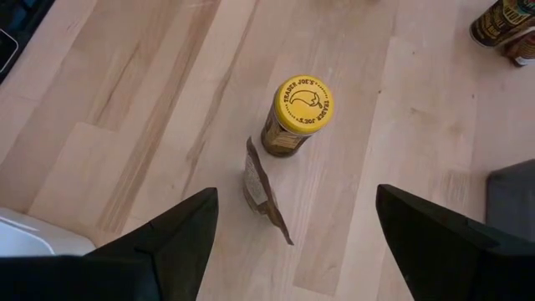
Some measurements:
Q1. Need depth of the brown packet near (257, 176) from the camera. Answer in a sentence.
A1. The camera is separated from the brown packet near (257, 176) by 20.4 cm.

Q2. Need depth of the lid near (303, 97) from the camera. Answer in a sentence.
A2. The camera is separated from the lid near (303, 97) by 22.0 cm.

Q3. Need depth of the yellow-lidded jar from the camera. Answer in a sentence.
A3. The camera is separated from the yellow-lidded jar by 21.6 cm.

Q4. I'd like to know the width of the lid near (303, 97). Answer in a sentence.
A4. The width of the lid near (303, 97) is 4.8 cm.

